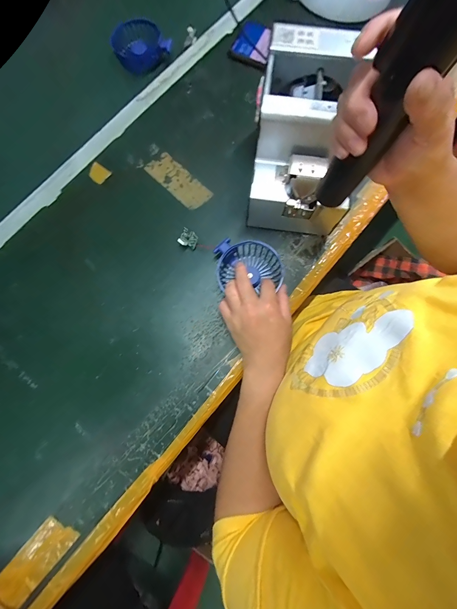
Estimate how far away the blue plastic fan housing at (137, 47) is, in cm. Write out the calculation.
Edge pixels: (117, 26), (159, 65)
Actual size ≈ 10.5 cm
Size in the image = √((159 − 117)² + (65 − 26)²) = 57 px
Focal length ≈ 270 px
Depth = focal length × actual size ÷ size in the image = 270 × 10.5 ÷ 57 = 49.7 cm
